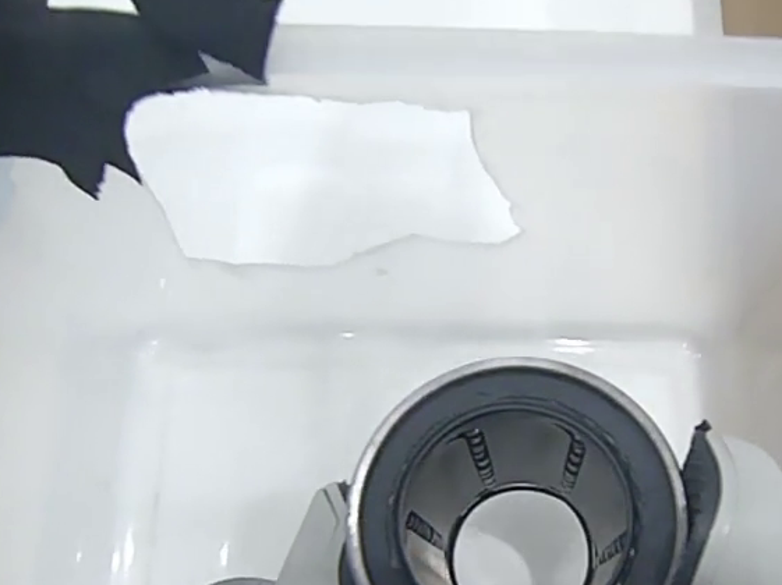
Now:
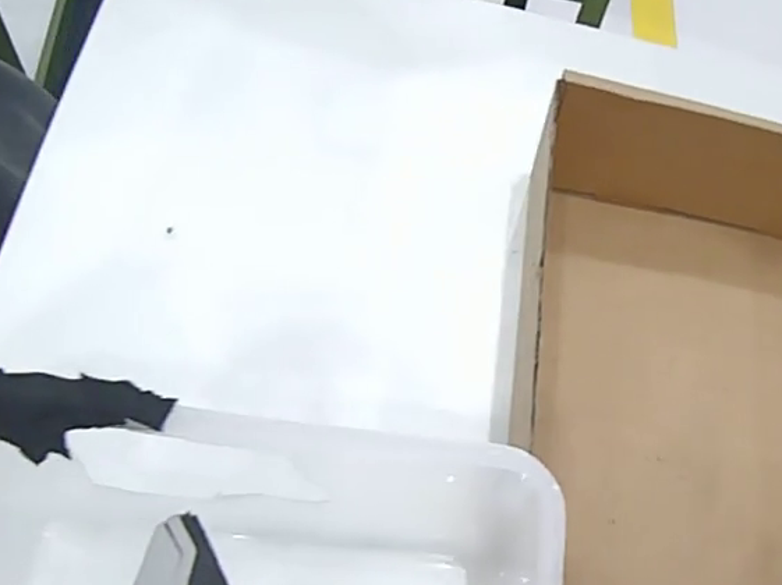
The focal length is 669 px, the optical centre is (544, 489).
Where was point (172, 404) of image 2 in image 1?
[273, 13]
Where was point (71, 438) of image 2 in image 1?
[134, 128]
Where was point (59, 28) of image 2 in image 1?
out of view
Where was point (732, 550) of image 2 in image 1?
out of view
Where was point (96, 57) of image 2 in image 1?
out of view
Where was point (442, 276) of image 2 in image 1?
out of view
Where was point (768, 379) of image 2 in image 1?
out of view
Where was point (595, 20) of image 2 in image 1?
out of view
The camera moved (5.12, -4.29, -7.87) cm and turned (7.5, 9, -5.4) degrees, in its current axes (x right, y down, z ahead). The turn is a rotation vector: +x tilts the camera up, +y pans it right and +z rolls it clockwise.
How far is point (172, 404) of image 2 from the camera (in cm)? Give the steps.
Same point in image 1: (273, 13)
Lens distortion: too large to triangulate
Depth ≈ 18.1 cm
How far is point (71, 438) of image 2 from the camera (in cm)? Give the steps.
Same point in image 1: (134, 128)
Lens distortion: too large to triangulate
Depth ≈ 19.4 cm
